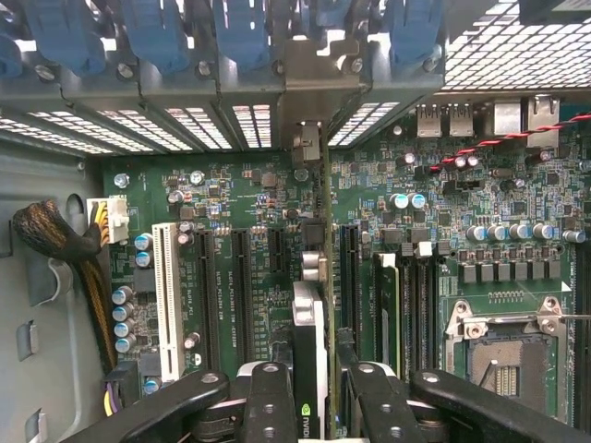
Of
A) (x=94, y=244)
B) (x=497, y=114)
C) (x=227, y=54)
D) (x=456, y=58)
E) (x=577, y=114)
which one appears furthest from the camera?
(x=577, y=114)

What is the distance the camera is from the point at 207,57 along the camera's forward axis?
94mm

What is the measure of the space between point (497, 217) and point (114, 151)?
0.22m

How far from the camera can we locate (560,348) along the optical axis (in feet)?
0.72

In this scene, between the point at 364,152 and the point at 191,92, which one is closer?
the point at 191,92

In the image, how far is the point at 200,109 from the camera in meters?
0.11

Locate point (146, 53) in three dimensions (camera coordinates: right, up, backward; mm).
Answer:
(-35, 41, -85)

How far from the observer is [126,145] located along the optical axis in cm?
17.1

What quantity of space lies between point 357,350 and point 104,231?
15.1 centimetres

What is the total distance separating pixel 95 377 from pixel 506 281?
9.51 inches

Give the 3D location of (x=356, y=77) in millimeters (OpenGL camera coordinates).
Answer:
(17, 40, -97)

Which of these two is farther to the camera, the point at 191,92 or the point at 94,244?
the point at 94,244

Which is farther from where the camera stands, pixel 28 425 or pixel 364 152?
pixel 364 152

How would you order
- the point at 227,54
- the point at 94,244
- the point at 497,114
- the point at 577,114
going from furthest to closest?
the point at 577,114
the point at 497,114
the point at 94,244
the point at 227,54

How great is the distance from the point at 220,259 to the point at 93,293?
68 millimetres

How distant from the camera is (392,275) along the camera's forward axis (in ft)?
0.61

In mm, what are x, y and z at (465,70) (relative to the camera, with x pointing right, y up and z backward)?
(70, 63, -147)

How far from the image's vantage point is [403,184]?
0.21m

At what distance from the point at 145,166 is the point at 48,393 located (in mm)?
119

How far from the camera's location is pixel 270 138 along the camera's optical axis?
168 mm

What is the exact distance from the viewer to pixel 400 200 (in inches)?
8.05

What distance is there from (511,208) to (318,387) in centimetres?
16.0

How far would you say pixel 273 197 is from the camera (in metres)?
0.21
